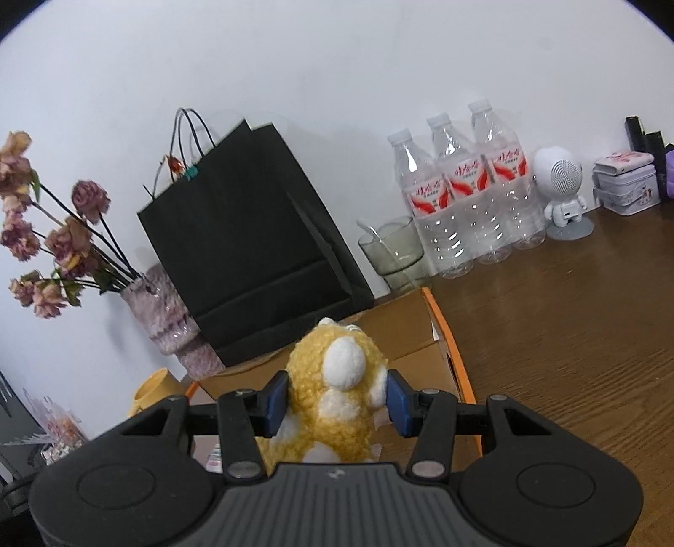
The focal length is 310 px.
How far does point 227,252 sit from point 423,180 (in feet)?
0.940

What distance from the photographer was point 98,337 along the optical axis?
0.735 metres

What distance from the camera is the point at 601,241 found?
1.030ft

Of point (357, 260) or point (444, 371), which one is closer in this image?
point (444, 371)

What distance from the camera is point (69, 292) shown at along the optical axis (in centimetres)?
42.2

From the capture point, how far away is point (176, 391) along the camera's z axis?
496 millimetres

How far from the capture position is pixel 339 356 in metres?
0.120

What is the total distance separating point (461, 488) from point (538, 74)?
1.804 ft

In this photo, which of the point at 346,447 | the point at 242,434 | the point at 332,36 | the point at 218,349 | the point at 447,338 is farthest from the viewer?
the point at 218,349

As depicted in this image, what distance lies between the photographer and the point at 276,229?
38.2cm

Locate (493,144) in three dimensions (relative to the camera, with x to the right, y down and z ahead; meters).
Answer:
(0.211, -0.213, 0.346)

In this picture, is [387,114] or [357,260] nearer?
[387,114]

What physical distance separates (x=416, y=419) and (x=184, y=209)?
0.434 meters

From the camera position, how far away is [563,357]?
0.739 ft

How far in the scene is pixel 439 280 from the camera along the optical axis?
46.1 centimetres

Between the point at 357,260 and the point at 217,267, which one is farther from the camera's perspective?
the point at 357,260

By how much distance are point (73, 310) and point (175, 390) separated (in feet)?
1.893

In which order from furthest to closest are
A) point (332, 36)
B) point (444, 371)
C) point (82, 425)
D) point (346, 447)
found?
point (82, 425)
point (332, 36)
point (444, 371)
point (346, 447)

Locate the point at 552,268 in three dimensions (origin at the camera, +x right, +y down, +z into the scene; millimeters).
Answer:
(279, -43, 337)

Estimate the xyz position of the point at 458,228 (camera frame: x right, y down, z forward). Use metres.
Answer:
(0.171, -0.104, 0.410)

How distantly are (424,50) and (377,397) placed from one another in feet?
1.546

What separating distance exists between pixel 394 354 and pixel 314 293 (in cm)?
13.7

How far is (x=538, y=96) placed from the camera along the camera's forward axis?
0.329 metres
